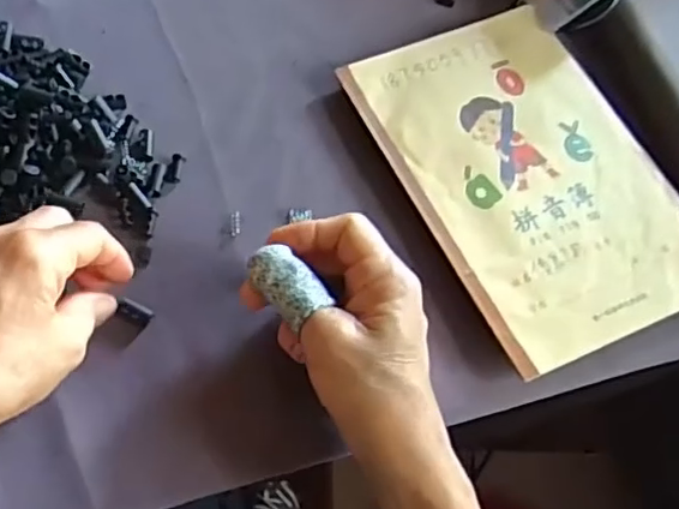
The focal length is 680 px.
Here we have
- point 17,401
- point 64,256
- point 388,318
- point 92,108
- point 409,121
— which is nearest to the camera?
point 17,401

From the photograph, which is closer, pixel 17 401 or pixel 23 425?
pixel 17 401

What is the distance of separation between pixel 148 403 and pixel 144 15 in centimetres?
24.7

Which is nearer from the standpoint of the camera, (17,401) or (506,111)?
(17,401)

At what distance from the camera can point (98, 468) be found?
309mm

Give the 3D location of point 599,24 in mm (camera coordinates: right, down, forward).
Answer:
(161, -147, 486)

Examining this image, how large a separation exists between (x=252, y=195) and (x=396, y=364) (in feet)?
0.479

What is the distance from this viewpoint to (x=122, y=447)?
0.319 m

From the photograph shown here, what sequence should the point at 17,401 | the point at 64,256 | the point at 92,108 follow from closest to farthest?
the point at 17,401, the point at 64,256, the point at 92,108

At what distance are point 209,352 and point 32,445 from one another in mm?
100

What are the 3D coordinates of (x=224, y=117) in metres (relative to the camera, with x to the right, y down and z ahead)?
(-0.070, -0.082, 0.405)

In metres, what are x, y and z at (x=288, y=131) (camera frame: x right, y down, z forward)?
(-0.032, -0.073, 0.412)

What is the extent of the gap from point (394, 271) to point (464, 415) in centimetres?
11.0

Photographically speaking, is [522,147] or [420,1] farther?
[420,1]

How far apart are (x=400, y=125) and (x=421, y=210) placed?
0.186ft

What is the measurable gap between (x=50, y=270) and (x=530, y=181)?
281mm

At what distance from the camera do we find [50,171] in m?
0.355

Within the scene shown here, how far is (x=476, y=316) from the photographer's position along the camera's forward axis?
0.381 m

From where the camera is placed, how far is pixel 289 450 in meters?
0.335

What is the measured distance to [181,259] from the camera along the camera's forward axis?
0.364 metres

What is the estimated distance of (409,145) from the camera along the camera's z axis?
0.415m

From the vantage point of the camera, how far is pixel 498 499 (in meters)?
0.717

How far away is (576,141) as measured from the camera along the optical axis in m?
0.443
